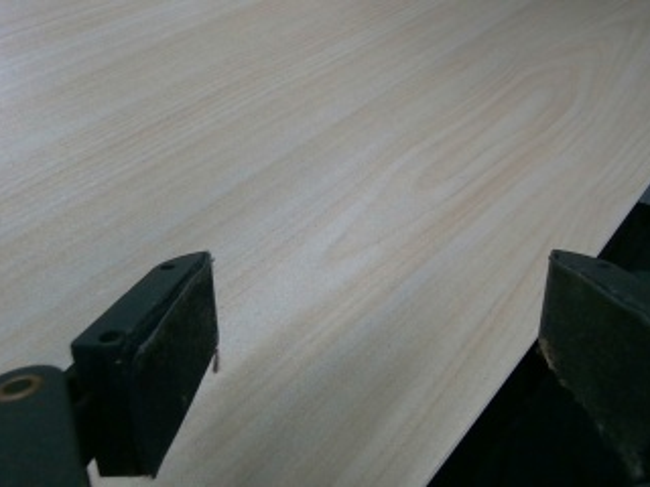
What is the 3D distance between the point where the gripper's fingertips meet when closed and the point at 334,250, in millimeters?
40

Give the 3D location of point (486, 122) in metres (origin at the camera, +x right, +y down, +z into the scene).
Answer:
(0.074, -0.055, 0.197)

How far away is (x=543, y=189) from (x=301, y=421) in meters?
0.14

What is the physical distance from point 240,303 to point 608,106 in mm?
210

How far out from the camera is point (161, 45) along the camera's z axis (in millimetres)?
192

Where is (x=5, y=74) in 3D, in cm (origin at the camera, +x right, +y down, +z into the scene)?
(-12.0, -6.4, 17.1)

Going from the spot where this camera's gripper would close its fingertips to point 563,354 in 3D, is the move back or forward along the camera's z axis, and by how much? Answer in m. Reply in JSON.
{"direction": "back", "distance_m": 0.026}

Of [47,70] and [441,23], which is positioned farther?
[441,23]

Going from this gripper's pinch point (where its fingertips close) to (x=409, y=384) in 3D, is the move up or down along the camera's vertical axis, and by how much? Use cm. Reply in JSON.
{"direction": "down", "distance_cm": 3.5}

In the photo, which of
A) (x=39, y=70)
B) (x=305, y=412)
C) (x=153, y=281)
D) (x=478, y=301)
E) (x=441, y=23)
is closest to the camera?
(x=153, y=281)

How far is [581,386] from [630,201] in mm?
141

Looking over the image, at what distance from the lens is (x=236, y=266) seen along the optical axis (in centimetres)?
14.2

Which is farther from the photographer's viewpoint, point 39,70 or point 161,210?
point 39,70

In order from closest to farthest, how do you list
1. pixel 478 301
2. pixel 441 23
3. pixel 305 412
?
1. pixel 305 412
2. pixel 478 301
3. pixel 441 23

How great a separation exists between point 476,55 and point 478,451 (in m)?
0.19

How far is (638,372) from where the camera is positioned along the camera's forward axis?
6.8 centimetres

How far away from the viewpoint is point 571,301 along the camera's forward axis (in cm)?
8.4

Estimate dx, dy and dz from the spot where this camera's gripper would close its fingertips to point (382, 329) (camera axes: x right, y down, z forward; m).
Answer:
(0.003, 0.020, 0.025)

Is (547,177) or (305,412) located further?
(547,177)

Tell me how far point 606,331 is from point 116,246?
13.2 cm

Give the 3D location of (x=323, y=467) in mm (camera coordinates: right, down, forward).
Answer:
(0, 59, 116)

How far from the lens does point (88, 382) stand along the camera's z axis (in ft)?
0.21

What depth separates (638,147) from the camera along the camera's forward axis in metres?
0.21

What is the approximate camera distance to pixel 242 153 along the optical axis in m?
0.17

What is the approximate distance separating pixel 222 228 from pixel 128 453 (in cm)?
9.1

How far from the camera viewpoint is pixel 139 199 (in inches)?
5.90

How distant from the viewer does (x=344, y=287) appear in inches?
5.68
